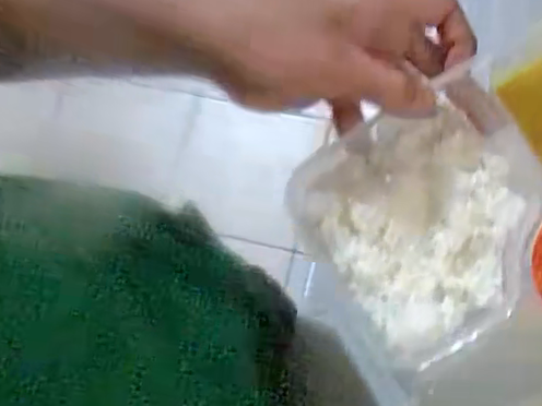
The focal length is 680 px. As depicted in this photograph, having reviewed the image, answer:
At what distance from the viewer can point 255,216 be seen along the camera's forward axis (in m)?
0.695

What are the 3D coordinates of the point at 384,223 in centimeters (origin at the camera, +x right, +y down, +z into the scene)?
(6.1, 1.1, 35.8)

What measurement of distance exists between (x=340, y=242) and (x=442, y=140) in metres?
0.079

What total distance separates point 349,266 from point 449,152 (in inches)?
3.28

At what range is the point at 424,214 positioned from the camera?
1.160 ft

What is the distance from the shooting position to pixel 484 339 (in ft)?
1.243

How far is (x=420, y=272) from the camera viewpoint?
35.4 centimetres

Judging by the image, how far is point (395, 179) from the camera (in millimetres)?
360

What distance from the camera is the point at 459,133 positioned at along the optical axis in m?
0.367

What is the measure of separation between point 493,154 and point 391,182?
58 mm

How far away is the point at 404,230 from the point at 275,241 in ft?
1.152

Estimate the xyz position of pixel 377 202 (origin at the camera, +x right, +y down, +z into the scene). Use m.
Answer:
(0.057, 0.000, 0.359)

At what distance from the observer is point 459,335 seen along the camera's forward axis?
0.350 meters

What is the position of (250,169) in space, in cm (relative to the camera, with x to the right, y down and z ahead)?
(-1.5, -3.1, 66.3)

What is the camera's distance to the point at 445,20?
340 millimetres

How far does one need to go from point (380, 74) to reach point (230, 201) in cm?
37.9

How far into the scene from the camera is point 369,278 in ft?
1.157
